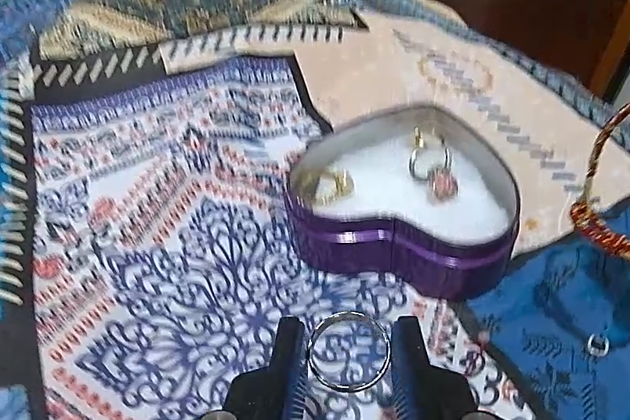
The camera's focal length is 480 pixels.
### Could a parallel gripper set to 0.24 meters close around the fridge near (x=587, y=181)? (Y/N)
no fridge visible

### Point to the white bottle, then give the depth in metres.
no white bottle in this image

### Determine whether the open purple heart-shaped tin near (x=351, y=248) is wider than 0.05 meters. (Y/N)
Y

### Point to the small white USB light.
not in view

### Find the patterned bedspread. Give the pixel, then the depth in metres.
(x=163, y=272), 0.193 meters

